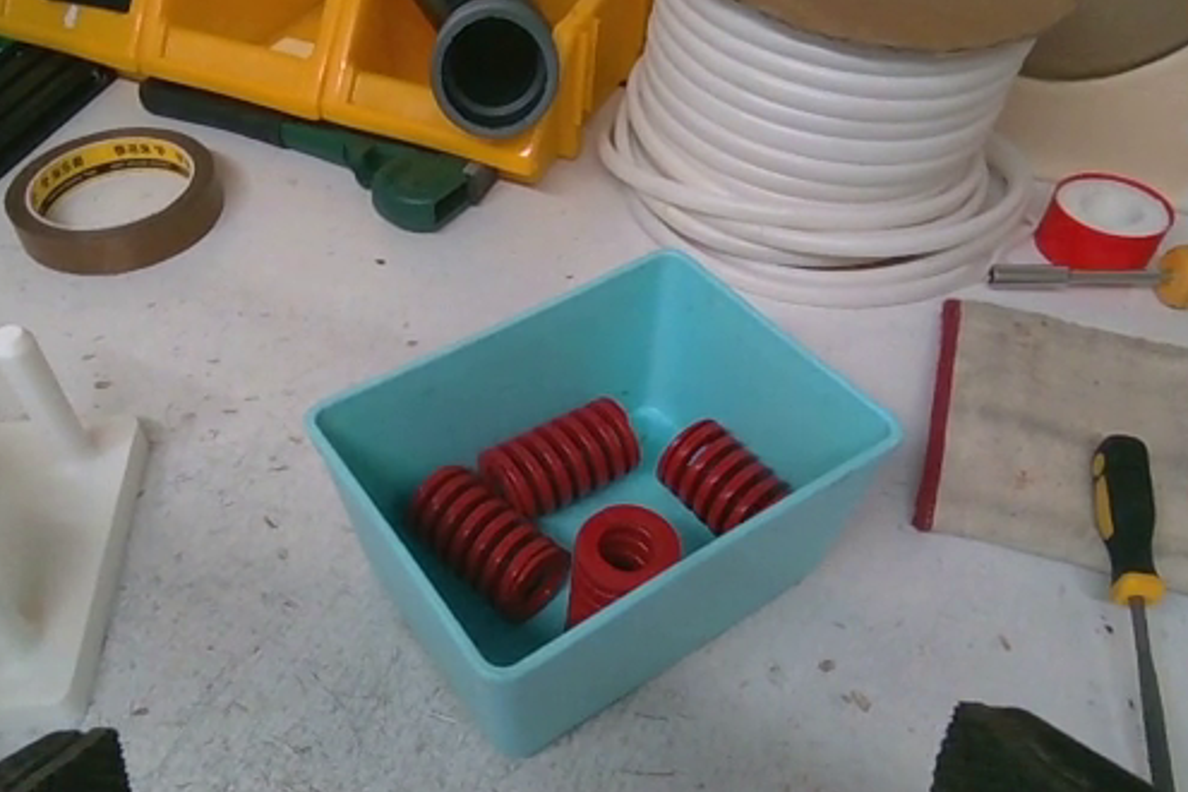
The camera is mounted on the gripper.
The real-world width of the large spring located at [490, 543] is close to 0.027 m.
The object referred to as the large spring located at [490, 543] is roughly 0.056 m long.
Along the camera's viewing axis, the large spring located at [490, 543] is 0.292 m out.
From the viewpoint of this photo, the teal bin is 0.345 m away.
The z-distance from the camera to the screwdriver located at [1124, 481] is 0.307 m.
